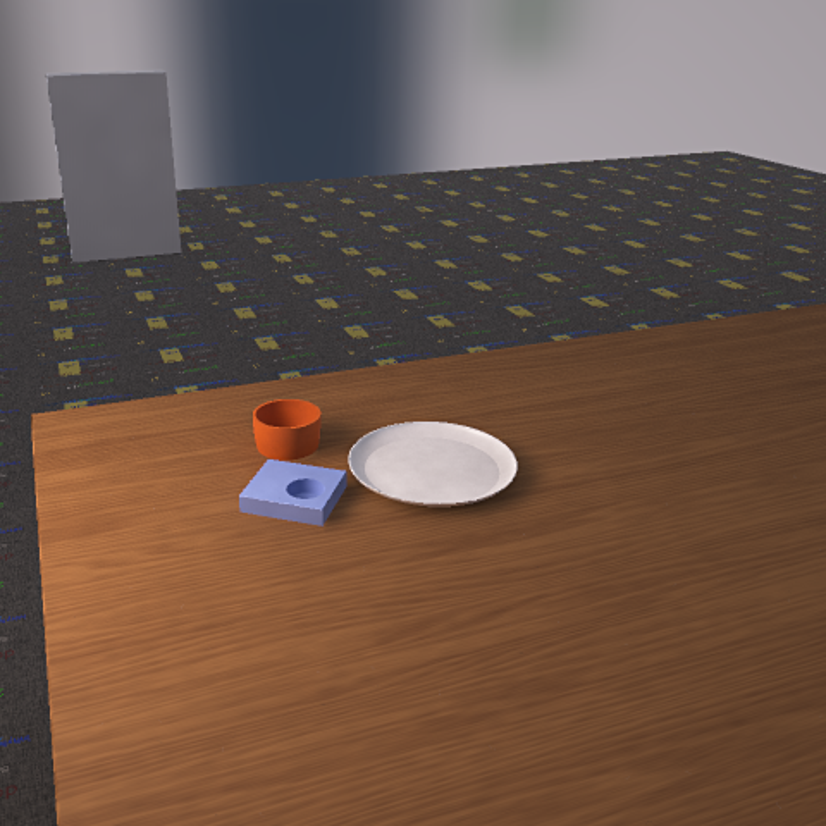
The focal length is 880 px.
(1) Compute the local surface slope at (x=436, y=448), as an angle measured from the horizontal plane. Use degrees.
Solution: 0
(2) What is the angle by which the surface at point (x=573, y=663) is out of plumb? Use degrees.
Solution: 90
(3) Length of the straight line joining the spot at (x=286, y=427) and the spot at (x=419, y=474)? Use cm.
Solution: 14
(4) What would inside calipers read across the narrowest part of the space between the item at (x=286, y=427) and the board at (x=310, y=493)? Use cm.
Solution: 3
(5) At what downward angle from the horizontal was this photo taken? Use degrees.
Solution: 26
